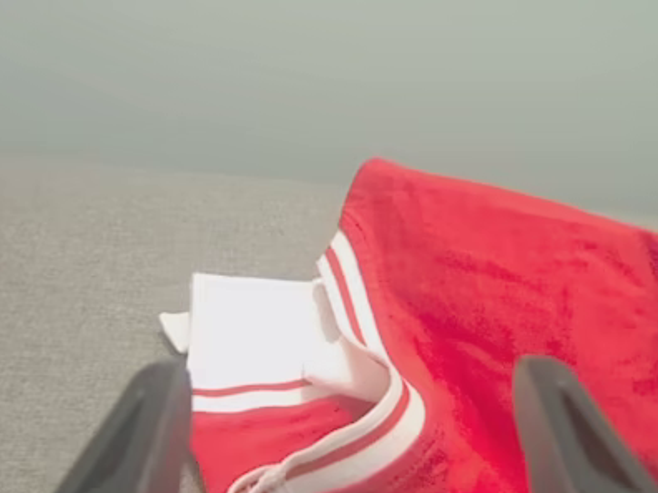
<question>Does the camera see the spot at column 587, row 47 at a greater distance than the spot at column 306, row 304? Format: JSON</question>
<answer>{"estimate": true}</answer>
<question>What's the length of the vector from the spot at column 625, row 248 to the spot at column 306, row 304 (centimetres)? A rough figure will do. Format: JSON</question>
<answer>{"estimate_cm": 11}</answer>
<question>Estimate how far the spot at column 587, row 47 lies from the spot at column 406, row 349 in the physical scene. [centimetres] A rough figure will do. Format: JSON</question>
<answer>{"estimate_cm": 59}</answer>
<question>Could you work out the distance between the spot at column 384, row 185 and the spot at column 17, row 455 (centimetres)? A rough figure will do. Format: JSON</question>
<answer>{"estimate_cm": 14}</answer>
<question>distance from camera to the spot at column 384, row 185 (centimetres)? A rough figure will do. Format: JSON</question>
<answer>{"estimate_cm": 28}</answer>
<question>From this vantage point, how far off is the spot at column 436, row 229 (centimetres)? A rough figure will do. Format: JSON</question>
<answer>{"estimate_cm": 27}</answer>
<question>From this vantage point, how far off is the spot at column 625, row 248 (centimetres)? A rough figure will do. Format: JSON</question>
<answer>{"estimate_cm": 27}</answer>
